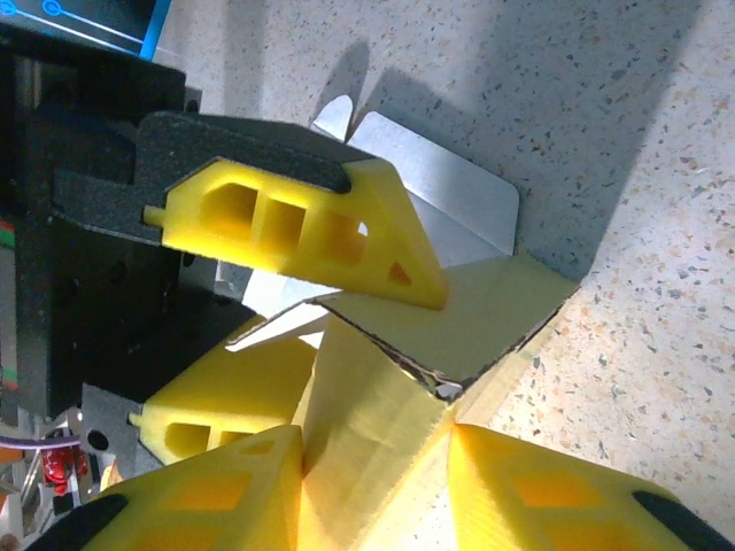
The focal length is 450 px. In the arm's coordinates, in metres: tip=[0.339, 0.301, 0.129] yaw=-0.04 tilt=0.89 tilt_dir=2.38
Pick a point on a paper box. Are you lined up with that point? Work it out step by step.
Paper box: at (396, 366)
Going straight down, the gripper lands at: (375, 447)
Gap right in the image ≈ 0.015 m
Gap up in the image ≈ 0.019 m
Image right, in the arm's axes = (cos(yaw), sin(yaw)) = (cos(-0.04), sin(-0.04)) = (0.999, -0.040)
Image up, in the arm's axes = (-sin(yaw), cos(yaw)) = (0.040, 0.999)
Move = gap right * image right + gap up * image up = 0.015 * (0.999, -0.040) + 0.019 * (0.040, 0.999) = (0.016, 0.018) m
Goal = tip + move = (0.339, 0.301) + (0.016, 0.018) = (0.355, 0.319) m
Distance to move = sqrt(0.016^2 + 0.018^2) = 0.024 m
Lined up (within 0.02 m)? 0.024 >= 0.02, so no
